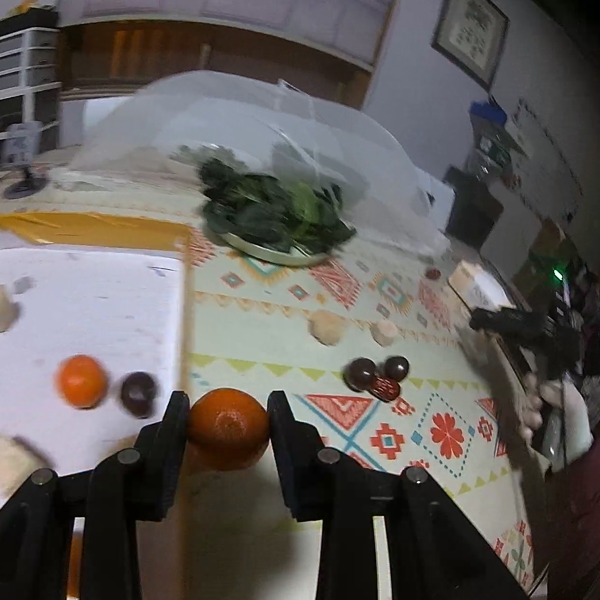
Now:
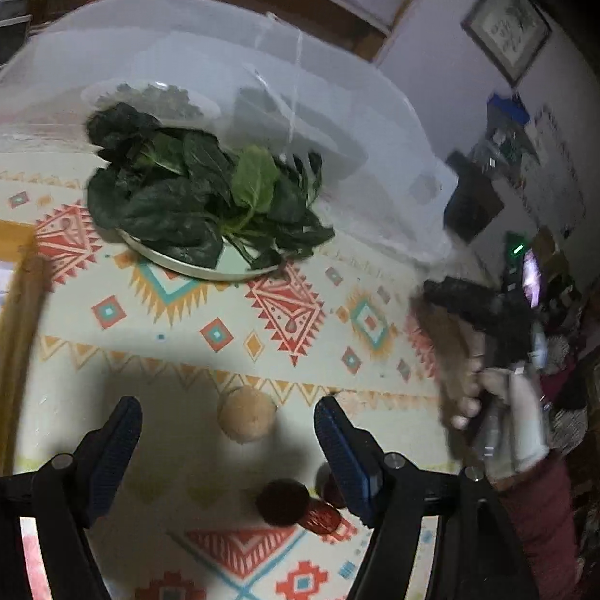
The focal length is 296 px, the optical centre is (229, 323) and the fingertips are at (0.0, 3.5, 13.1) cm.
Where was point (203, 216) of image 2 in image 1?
[280, 224]
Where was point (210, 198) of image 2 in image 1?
[283, 214]
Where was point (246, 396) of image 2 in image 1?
[325, 320]
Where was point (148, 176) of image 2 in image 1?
[241, 204]
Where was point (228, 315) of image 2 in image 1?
[302, 283]
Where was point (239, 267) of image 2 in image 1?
[304, 256]
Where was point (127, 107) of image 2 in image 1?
[217, 161]
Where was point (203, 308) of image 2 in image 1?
[287, 279]
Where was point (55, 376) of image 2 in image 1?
[209, 311]
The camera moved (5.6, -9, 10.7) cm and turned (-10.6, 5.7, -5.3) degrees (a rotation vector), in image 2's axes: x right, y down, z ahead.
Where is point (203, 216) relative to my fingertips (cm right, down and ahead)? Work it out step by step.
In image 1: (280, 224)
Lens distortion: too large to triangulate
Estimated depth: about 18.2 cm
Right of the camera: about -1.6 cm
Down from the camera: about -6.9 cm
Offset = (right, down, depth) - fingertips = (-1.6, -6.9, 18.2) - (0.0, 3.5, 13.1) = (-1.6, -10.4, 5.1) cm
Between the fingers? no
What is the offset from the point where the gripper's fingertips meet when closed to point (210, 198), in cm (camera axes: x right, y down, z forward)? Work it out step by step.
In image 1: (283, 214)
Lens distortion: too large to triangulate
Estimated depth: about 18.1 cm
Right of the camera: about -1.2 cm
Down from the camera: about -8.1 cm
Offset = (right, down, depth) - fingertips = (-1.2, -8.1, 18.1) - (0.0, 3.5, 13.1) = (-1.2, -11.6, 5.0) cm
Between the fingers? no
